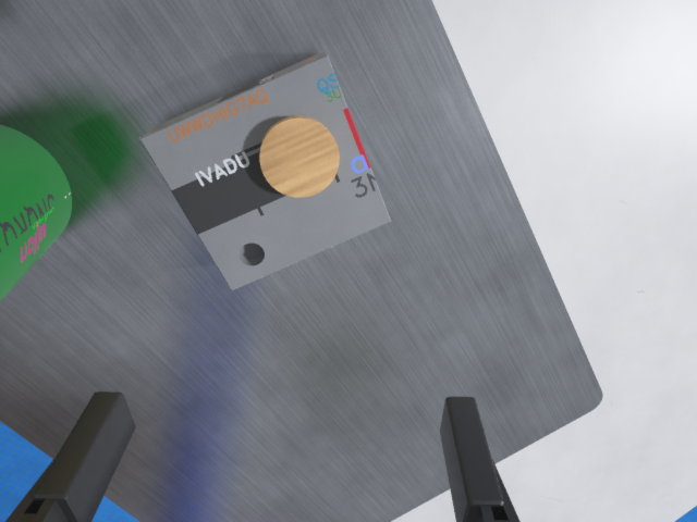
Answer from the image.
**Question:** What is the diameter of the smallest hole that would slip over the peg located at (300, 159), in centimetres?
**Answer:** 3 cm.

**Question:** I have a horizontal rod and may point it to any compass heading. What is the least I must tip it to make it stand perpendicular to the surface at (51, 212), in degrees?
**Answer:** 3 deg.

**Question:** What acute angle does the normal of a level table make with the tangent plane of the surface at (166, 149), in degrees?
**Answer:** 90 deg.

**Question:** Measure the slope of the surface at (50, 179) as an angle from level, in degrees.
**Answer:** 87 deg.

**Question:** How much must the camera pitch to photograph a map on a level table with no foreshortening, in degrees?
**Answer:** 26 deg.

